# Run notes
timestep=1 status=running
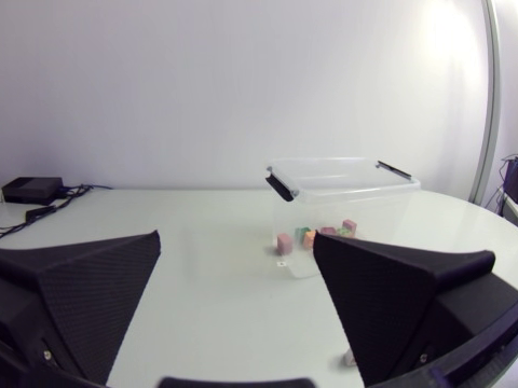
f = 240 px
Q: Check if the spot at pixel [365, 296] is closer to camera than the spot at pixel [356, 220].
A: yes
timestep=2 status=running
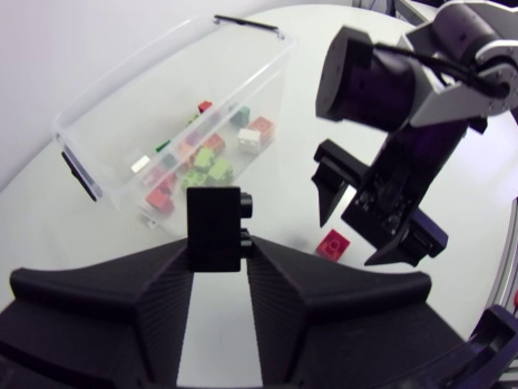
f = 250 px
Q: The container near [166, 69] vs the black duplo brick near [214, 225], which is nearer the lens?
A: the black duplo brick
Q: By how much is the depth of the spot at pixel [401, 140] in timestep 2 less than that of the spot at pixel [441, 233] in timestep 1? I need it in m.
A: 0.405 m
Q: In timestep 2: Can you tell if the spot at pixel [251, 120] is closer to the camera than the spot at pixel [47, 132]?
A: yes
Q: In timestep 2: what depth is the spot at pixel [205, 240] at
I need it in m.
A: 0.095 m
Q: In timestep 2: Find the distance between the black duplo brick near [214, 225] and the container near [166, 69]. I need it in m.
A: 0.321 m
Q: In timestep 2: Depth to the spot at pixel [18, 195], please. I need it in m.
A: 0.379 m
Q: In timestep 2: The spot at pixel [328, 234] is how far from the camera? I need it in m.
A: 0.310 m
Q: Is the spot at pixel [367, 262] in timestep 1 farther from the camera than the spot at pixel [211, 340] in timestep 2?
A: no
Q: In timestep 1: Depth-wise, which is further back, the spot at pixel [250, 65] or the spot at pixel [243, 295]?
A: the spot at pixel [250, 65]
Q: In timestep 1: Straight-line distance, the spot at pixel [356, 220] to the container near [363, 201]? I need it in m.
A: 0.043 m
